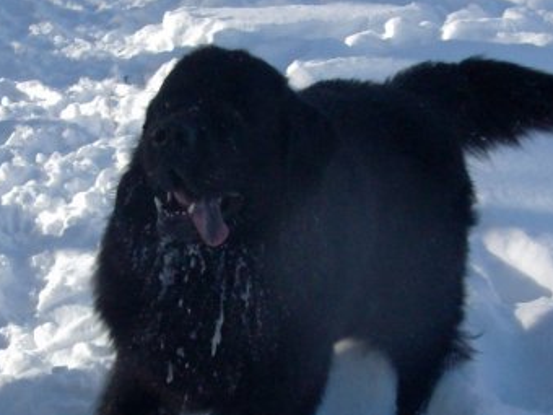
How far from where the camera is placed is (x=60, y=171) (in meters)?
4.25

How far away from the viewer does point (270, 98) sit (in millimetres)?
2193

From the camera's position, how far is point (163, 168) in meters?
2.04

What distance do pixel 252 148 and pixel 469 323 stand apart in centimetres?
149

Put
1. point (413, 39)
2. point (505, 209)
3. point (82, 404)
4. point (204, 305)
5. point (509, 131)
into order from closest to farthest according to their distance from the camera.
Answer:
point (204, 305) → point (82, 404) → point (509, 131) → point (505, 209) → point (413, 39)

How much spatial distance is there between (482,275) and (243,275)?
1752mm

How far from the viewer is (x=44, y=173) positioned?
4.26 metres

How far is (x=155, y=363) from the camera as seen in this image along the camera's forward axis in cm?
225

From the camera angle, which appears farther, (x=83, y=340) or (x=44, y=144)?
(x=44, y=144)

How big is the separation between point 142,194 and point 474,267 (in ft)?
6.48

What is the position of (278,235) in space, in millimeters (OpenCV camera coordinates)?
(5, 72, 2221)

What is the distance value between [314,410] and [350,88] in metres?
1.13

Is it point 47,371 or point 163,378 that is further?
point 47,371

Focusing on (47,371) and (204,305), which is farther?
(47,371)

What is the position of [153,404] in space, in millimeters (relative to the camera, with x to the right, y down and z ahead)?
(-345, 554, 2375)

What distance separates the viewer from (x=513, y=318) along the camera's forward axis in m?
3.35

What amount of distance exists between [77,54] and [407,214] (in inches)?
145

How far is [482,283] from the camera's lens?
3607 millimetres

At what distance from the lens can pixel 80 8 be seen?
22.8 ft

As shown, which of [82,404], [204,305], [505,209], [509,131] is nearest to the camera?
[204,305]

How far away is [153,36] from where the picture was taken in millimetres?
6225

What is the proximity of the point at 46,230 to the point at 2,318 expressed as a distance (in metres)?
0.66

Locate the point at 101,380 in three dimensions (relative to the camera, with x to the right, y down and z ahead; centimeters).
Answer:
(-60, 59, 287)
